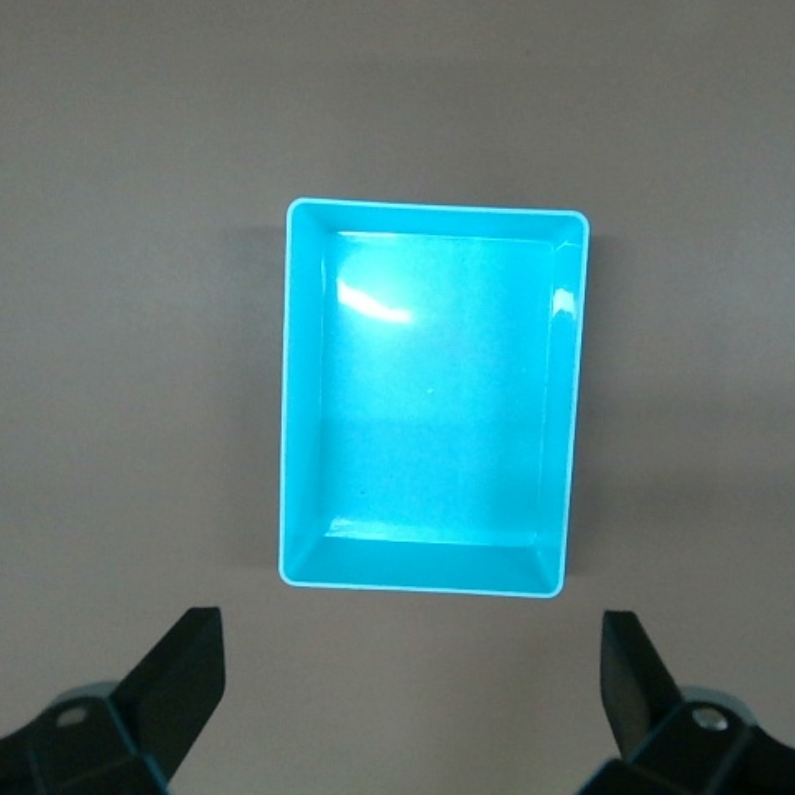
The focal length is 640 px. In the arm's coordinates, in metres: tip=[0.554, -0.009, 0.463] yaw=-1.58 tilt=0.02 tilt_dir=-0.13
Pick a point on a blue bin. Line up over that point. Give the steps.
Blue bin: at (295, 399)
Going straight down, the gripper lands at: (441, 434)
Error right in the image ≈ -0.122 m
Error up in the image ≈ 0.041 m
Image right, in the arm's axes = (cos(yaw), sin(yaw)) = (cos(-1.58), sin(-1.58)) = (-0.009, -1.000)
Image up, in the arm's axes = (-sin(yaw), cos(yaw)) = (1.000, -0.009)
Move = error right × image right + error up × image up = -0.122 × (-0.009, -1.000) + 0.041 × (1.000, -0.009) = (0.042, 0.122) m
Goal = tip + move = (0.554, -0.009) + (0.042, 0.122) = (0.596, 0.113) m
Distance to move = √(0.042² + 0.122²) = 0.129 m
Lined up already (within 0.02 m)? 0.129 ≥ 0.02, so no
